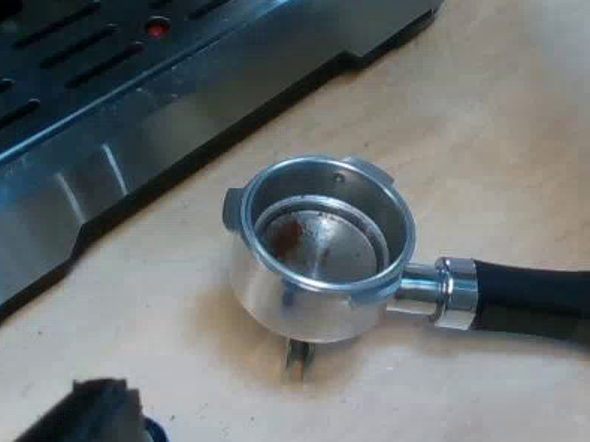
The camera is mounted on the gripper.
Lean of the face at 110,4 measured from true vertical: 88 degrees
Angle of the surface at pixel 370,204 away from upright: 19 degrees
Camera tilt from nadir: 41 degrees
